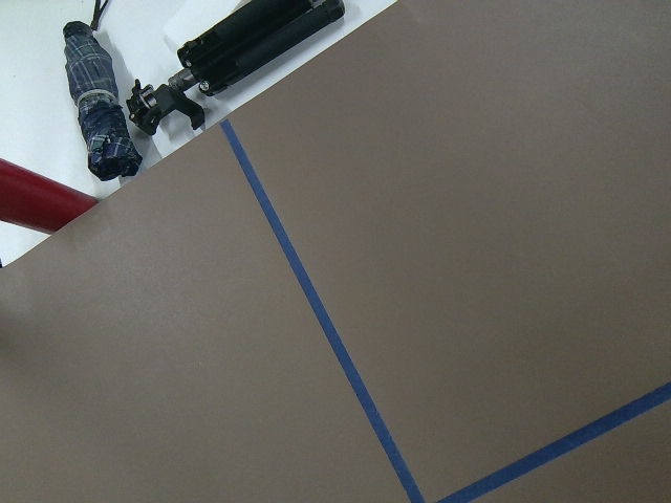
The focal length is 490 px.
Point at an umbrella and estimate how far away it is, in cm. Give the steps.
Location: (112, 154)
Edge pixels: (77, 104), (118, 94)
Span in the image = √((118 − 77)² + (104 − 94)²) = 42 px
Actual span ≈ 5.0 cm
Depth = focal length × actual span / span in the image = 490 × 5.0 / 42 = 58.3 cm
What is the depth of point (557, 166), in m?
0.396
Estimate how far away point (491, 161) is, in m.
0.412
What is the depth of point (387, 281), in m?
0.417
